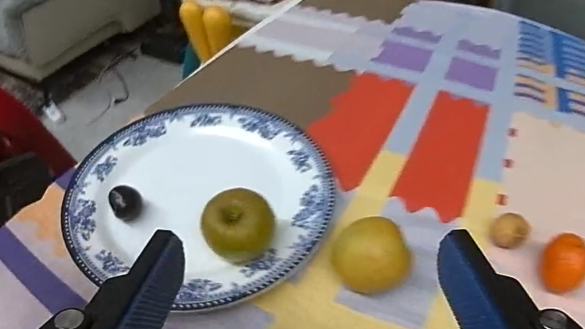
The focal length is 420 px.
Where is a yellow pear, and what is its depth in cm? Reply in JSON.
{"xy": [370, 254], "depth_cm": 23.2}
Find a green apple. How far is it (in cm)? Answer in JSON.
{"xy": [237, 222], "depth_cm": 24.7}
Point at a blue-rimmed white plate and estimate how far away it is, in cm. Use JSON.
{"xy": [197, 142], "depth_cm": 36.6}
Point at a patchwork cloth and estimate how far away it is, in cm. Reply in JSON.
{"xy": [577, 169], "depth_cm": 33.6}
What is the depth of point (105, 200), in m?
0.30
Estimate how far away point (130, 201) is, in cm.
28.6
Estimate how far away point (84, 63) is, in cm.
197.3
